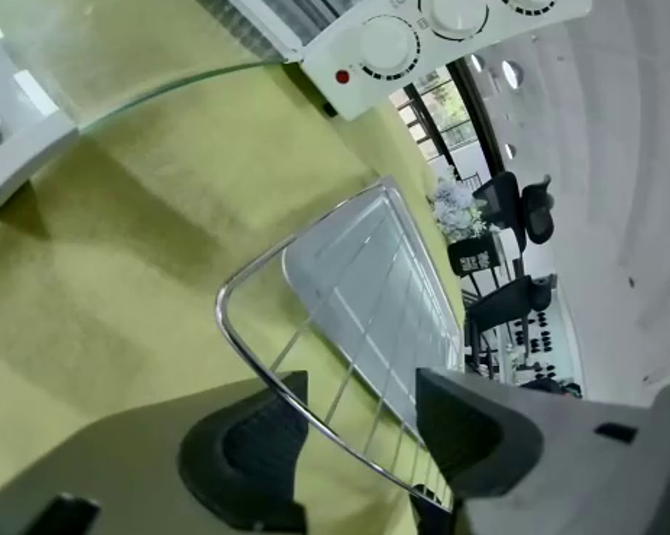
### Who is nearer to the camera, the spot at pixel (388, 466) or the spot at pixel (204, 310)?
The spot at pixel (204, 310).

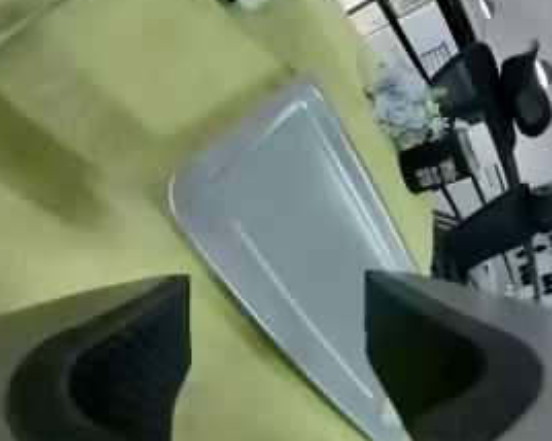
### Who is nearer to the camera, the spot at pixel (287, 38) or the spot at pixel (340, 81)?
The spot at pixel (287, 38).

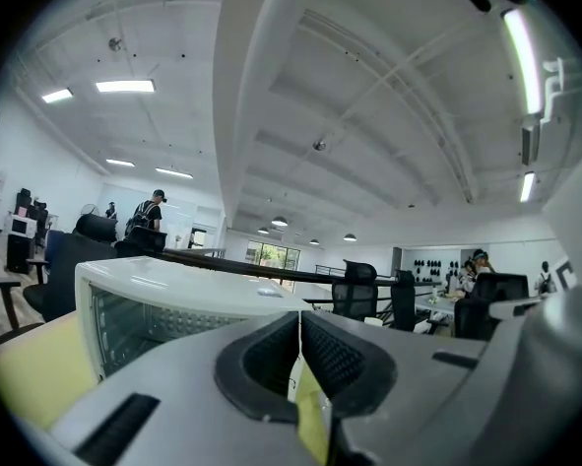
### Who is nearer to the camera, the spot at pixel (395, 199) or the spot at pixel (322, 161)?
The spot at pixel (322, 161).

